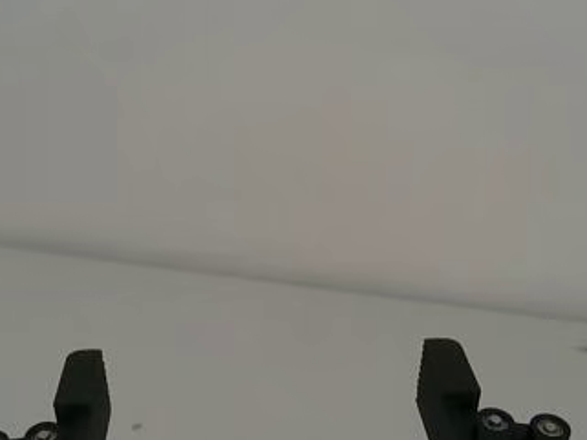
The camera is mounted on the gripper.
The camera sees the spot at 584,417 at a depth of 15.1 inches.
Comparing how far the spot at 165,433 and the spot at 339,163 are from the camera, the nearer is the spot at 165,433.
The spot at 341,380 sits 15.5 inches from the camera.
The depth at the spot at 21,97 is 18.1 inches.
